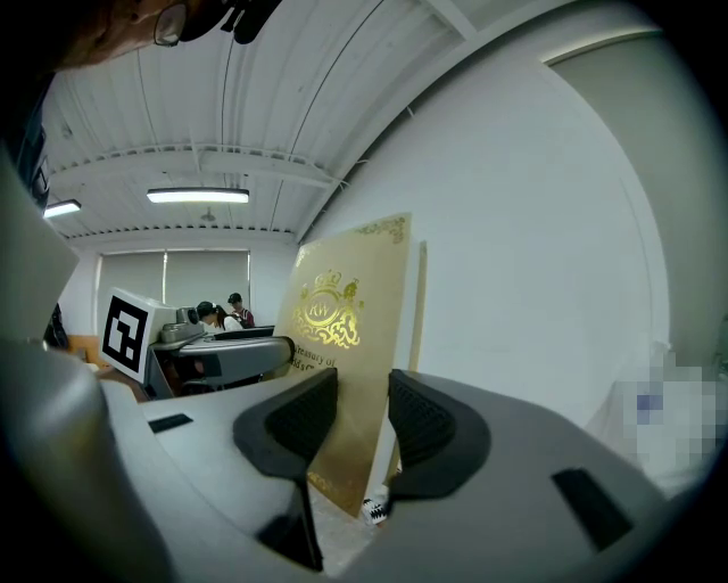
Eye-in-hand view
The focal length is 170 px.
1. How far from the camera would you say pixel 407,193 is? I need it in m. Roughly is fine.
That's 1.1 m.
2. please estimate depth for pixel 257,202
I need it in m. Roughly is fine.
Roughly 2.1 m.
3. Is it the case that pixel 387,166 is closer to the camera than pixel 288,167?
Yes
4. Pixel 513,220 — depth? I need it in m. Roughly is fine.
About 0.6 m.
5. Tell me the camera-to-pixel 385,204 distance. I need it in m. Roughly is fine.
Depth: 1.3 m.
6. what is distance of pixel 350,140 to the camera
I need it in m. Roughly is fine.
Approximately 1.3 m.
